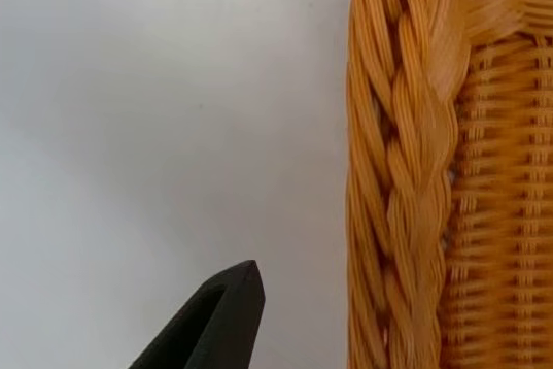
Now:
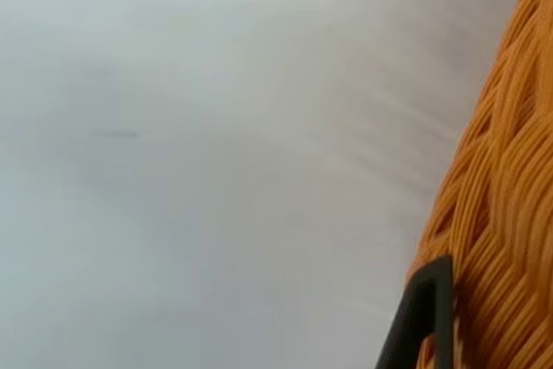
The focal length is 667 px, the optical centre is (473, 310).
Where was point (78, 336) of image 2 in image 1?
out of view
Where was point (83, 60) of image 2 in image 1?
hidden
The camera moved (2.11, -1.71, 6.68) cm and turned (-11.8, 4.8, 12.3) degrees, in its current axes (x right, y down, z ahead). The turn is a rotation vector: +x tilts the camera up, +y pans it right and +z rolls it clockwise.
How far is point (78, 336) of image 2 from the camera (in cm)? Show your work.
Match in image 1: out of view, so can't triangulate
Depth ≈ 16.9 cm
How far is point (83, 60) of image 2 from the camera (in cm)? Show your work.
Match in image 1: hidden, so can't triangulate
Depth ≈ 14.2 cm
